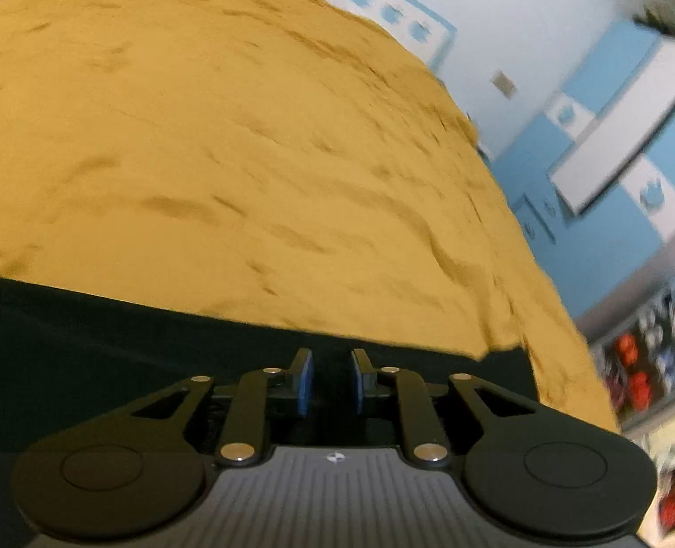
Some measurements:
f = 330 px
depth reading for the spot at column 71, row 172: 203 mm
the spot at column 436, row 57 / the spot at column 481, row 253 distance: 1595 mm
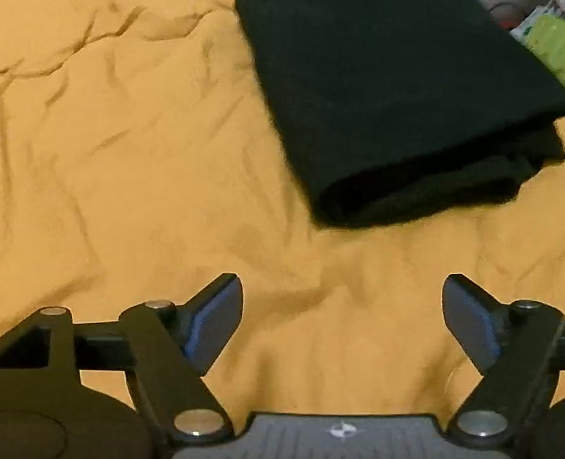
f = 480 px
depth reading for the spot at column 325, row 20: 339 mm
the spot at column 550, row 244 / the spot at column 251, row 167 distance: 199 mm
